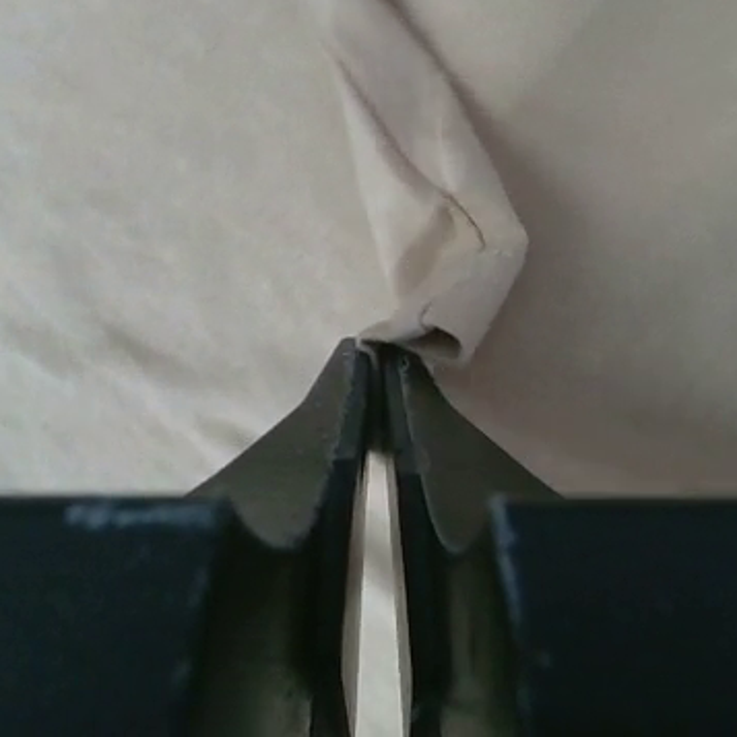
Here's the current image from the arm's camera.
Only counting the approach direction, the tan cloth at (680, 11) is forward of the fingertip plane by 4.3 centimeters.
The left-right offset of the tan cloth at (680, 11) with respect to the end effector is 5.5 centimeters right.
